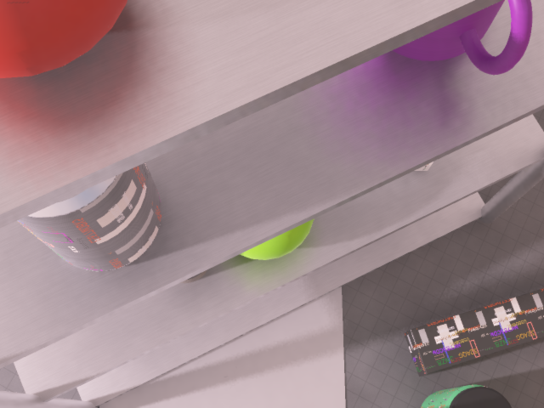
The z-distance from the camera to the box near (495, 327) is 773 millimetres.
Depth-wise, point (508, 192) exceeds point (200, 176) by 312 millimetres.
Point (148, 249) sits 422 millimetres from the camera.
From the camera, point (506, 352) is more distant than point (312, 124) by 360 millimetres.
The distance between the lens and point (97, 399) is 774 millimetres.
